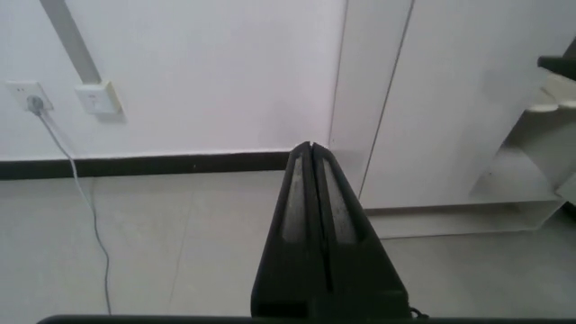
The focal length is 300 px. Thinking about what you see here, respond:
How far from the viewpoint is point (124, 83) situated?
0.545 metres

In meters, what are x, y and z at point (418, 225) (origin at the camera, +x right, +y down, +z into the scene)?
(0.278, 0.126, 0.608)

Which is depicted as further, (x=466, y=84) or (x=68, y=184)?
(x=68, y=184)

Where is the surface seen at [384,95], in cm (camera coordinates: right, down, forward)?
(12.2, -8.5, 35.8)

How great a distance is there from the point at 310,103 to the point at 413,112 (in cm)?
26.2

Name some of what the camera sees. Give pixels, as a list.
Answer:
- grey cable (33, 102)

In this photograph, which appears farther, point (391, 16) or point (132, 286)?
point (132, 286)

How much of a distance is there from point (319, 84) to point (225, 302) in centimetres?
44.3

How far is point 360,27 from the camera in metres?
0.423

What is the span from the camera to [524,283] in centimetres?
54.9

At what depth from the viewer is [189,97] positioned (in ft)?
1.884

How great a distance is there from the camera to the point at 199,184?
0.678m

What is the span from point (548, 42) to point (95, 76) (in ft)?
2.210

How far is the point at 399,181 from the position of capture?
0.469 meters

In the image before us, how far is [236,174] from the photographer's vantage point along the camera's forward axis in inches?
27.61

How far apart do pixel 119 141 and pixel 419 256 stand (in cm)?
67.1

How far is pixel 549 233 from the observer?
0.626 meters
